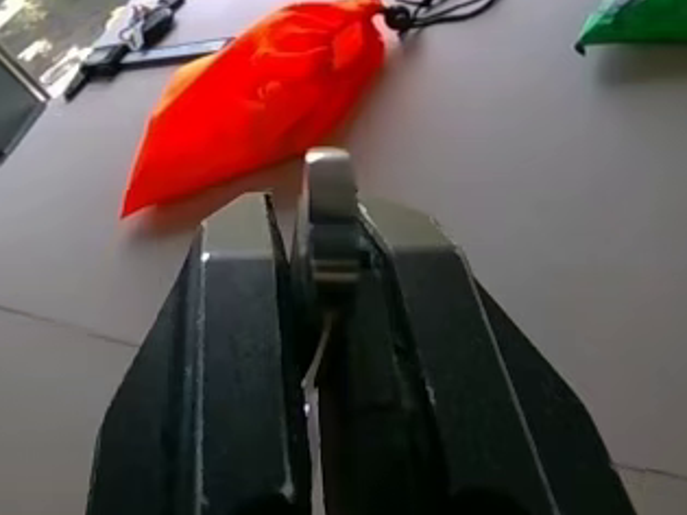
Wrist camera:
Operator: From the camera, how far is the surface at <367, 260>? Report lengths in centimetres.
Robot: approximately 8.3 cm
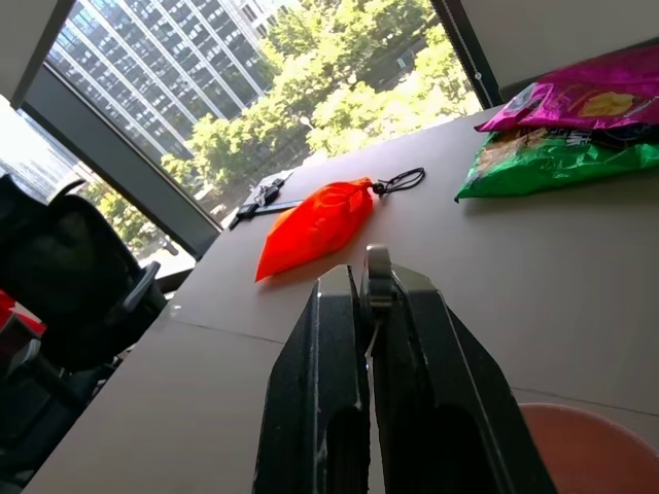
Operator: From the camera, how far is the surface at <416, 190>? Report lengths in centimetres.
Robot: approximately 52.1 cm
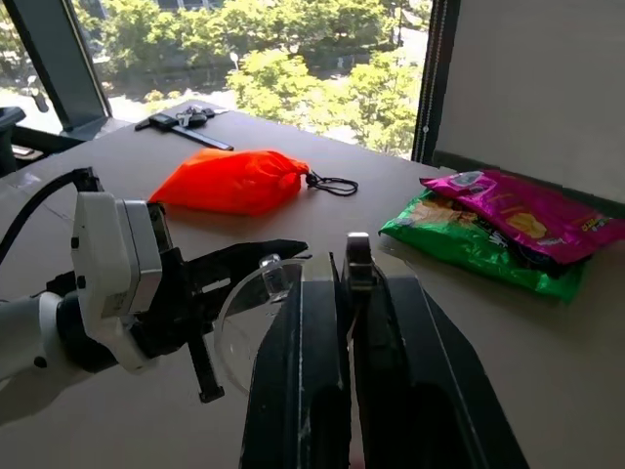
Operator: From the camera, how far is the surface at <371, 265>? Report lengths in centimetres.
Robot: approximately 8.0 cm
